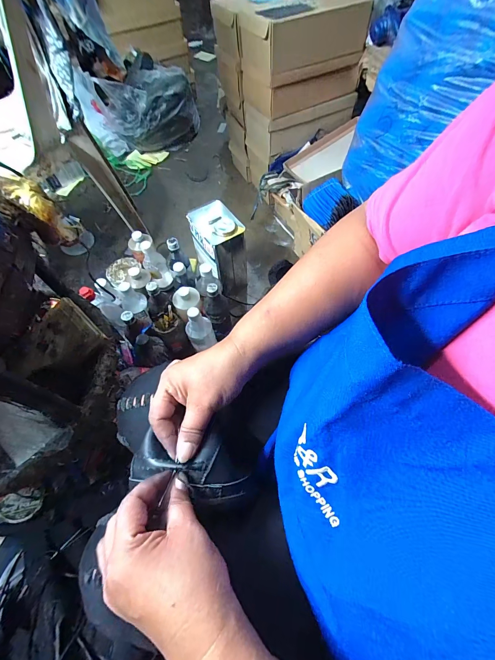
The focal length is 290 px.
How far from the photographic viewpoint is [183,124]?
128.9 cm

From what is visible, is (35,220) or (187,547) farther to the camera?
(35,220)

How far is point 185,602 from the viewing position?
7.00 inches

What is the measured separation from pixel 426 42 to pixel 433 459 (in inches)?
28.80

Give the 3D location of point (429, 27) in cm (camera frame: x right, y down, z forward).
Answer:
(32.3, -53.6, 51.6)

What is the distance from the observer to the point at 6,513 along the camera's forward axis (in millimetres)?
580

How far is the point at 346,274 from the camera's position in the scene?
28.2 centimetres

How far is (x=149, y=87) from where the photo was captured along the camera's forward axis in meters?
1.161

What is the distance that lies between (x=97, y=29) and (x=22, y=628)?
1.118 meters

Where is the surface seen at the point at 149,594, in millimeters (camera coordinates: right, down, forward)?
(-61, 165, 182)

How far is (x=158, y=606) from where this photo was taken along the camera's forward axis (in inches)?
7.12

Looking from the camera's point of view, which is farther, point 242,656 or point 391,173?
point 391,173

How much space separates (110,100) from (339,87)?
902 millimetres

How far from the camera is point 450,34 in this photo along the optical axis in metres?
0.490

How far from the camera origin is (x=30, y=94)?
587 millimetres

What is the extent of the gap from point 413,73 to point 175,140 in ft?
3.462

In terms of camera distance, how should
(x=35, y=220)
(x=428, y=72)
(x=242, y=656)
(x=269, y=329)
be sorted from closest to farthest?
(x=242, y=656)
(x=269, y=329)
(x=35, y=220)
(x=428, y=72)

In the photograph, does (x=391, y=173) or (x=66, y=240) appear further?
(x=391, y=173)

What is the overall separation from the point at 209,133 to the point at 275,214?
697 mm

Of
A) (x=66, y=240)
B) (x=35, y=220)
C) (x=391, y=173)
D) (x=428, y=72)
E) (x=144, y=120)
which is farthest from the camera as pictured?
(x=144, y=120)

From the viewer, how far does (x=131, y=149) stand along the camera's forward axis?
130.1 centimetres

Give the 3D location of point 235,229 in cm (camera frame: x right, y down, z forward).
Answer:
(-3.2, -26.5, 77.2)

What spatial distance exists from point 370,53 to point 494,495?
1110mm
